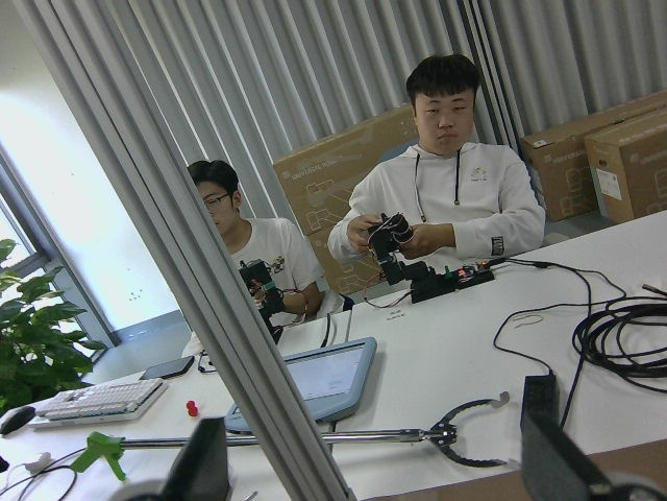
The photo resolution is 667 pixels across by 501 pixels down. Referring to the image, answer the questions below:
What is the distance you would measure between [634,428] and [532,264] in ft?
1.673

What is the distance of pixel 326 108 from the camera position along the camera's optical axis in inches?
124.49

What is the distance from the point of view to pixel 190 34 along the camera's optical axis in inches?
122.63

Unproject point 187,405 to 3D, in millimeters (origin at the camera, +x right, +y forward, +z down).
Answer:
(-324, 1058, 338)

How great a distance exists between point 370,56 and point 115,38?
2.872 metres

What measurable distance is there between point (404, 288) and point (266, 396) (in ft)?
2.662

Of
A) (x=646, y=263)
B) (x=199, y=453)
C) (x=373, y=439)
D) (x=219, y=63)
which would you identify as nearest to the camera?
(x=199, y=453)

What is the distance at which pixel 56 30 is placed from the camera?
38.9cm

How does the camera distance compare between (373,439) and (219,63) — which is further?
(219,63)

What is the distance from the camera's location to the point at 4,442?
1.319 meters

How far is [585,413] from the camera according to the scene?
2.199 ft

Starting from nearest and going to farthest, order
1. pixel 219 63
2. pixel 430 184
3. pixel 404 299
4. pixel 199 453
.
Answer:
pixel 199 453 < pixel 404 299 < pixel 430 184 < pixel 219 63

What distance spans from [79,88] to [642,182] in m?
2.600

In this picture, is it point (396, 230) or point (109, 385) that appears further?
point (109, 385)

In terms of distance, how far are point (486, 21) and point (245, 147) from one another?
1.707m

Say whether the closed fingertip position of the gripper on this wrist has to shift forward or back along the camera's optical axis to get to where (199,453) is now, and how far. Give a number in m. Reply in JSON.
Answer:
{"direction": "back", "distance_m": 0.038}

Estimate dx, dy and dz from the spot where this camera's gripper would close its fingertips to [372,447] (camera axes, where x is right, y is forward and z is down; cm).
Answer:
(4.7, 60.9, 25.4)

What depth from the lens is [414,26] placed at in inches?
115.36

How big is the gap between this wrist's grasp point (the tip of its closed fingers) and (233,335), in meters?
0.338

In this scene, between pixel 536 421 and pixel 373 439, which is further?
pixel 373 439

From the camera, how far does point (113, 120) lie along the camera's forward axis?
0.410 meters

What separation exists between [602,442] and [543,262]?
515 mm

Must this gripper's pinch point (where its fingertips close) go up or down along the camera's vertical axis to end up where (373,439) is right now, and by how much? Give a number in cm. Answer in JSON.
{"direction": "down", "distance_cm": 23.2}

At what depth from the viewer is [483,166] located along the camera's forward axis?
1.418m

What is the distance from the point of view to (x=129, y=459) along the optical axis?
997 mm

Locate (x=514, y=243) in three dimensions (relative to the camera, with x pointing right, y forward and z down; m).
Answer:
(0.477, 1.295, -0.018)

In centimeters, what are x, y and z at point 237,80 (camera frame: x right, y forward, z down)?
(-64.6, 317.7, -111.1)
